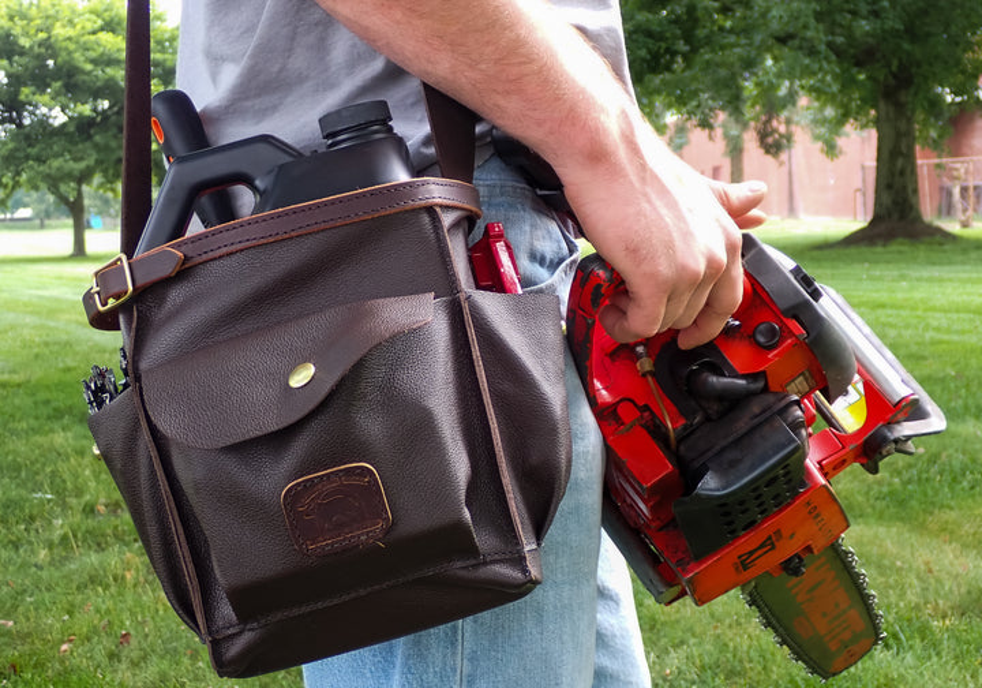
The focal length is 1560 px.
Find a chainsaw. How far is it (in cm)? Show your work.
Pixel: (748, 451)
Opposite edges: (596, 254), (829, 676)
Size in pixels = sqrt((829 - 596)^2 + (676 - 254)^2) = 482 px
Actual size: about 47.6 cm
Distance from the camera = focal length * actual size / size in pixels = 1560 * 47.6 / 482 = 154.1 cm
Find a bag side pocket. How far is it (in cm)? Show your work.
Pixel: (143, 497)
Opposite edges: (111, 404), (195, 631)
Size in pixels = sqrt((195 - 111)^2 + (631 - 404)^2) = 242 px
Actual size: about 19.0 cm
Distance from the camera = focal length * actual size / size in pixels = 1560 * 19.0 / 242 = 122.5 cm
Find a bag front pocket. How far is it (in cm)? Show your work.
Pixel: (332, 452)
Opposite edges: (173, 474), (487, 430)
Size in pixels = sqrt((487 - 173)^2 + (474 - 430)^2) = 317 px
Actual size: about 23.6 cm
Distance from the camera = focal length * actual size / size in pixels = 1560 * 23.6 / 317 = 116.1 cm
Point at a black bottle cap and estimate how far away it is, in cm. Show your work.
Pixel: (353, 119)
Opposite edges: (321, 129), (388, 109)
Size in pixels = sqrt((388 - 321)^2 + (129 - 109)^2) = 70 px
Actual size: about 5.5 cm
Distance from the camera = focal length * actual size / size in pixels = 1560 * 5.5 / 70 = 122.6 cm
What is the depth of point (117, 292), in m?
1.20
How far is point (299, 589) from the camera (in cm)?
116.8
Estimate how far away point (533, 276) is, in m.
1.36
